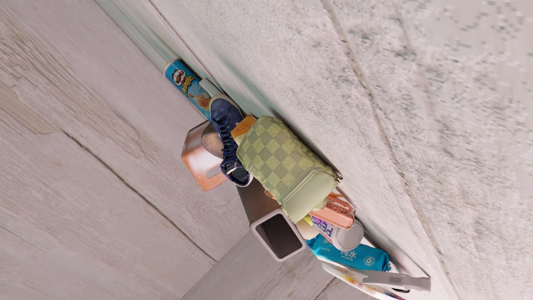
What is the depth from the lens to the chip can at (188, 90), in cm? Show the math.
Opposite edges: (163, 70), (210, 118)
Actual size across the view ~ 20.3 cm
Size in the image = sqrt((210 - 163)**2 + (118 - 70)**2) = 67 px
Focal length ~ 380 px
Distance from the camera = focal length * actual size / size in the image = 380 * 20.3 / 67 = 115.1 cm
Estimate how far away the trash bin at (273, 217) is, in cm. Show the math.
Opposite edges: (240, 186), (294, 255)
Actual size across the view ~ 24.2 cm
Size in the image = sqrt((294 - 240)**2 + (255 - 186)**2) = 88 px
Distance from the camera = focal length * actual size / size in the image = 380 * 24.2 / 88 = 104.5 cm
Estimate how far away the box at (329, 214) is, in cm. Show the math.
Opposite edges: (265, 190), (351, 226)
Actual size across the view ~ 18.1 cm
Size in the image = sqrt((351 - 265)**2 + (226 - 190)**2) = 93 px
Distance from the camera = focal length * actual size / size in the image = 380 * 18.1 / 93 = 74.0 cm
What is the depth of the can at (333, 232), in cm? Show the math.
Opposite edges: (313, 226), (363, 229)
Actual size across the view ~ 11.9 cm
Size in the image = sqrt((363 - 313)**2 + (229 - 226)**2) = 50 px
Distance from the camera = focal length * actual size / size in the image = 380 * 11.9 / 50 = 90.4 cm
